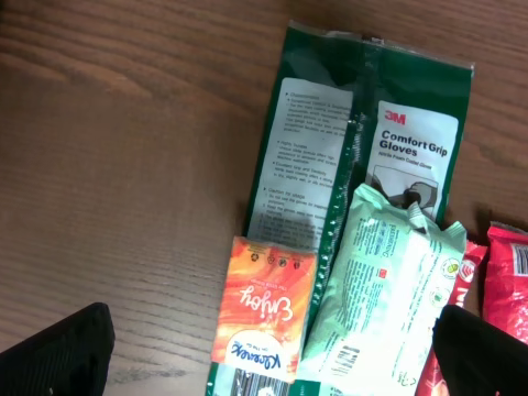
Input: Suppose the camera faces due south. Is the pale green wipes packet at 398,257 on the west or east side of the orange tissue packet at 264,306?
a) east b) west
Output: b)
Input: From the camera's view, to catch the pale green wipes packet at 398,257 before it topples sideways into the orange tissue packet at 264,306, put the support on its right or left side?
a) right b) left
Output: b)
